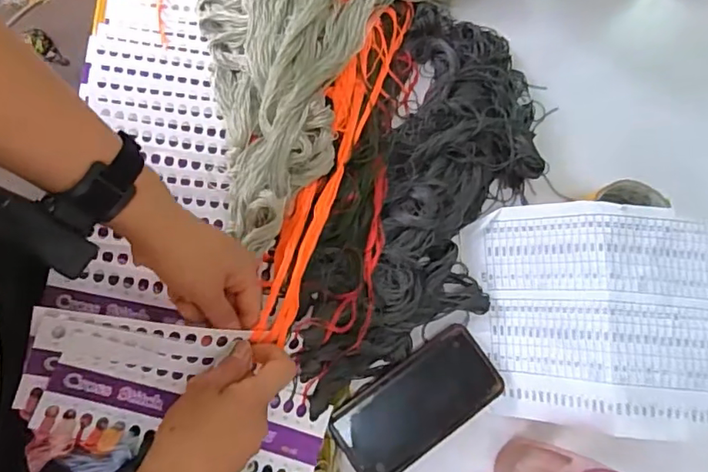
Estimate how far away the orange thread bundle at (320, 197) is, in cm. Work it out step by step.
Opposite edges: (391, 5), (255, 343)
True size ≈ 37.3 cm
Size in pixels = sqrt((391 - 255)^2 + (343 - 5)^2) = 364 px
Focal length ≈ 540 px
Depth = focal length * true size / size in pixels = 540 * 37.3 / 364 = 55.3 cm
